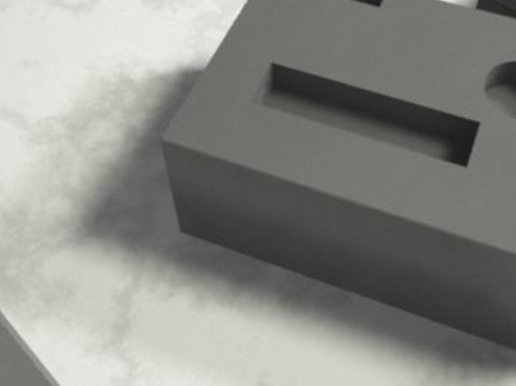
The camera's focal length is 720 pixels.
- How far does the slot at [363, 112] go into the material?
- 13 millimeters
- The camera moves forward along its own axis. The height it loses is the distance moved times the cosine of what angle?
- 34 deg
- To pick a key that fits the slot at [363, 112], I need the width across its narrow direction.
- 20 millimeters
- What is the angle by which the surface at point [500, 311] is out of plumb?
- 0 deg
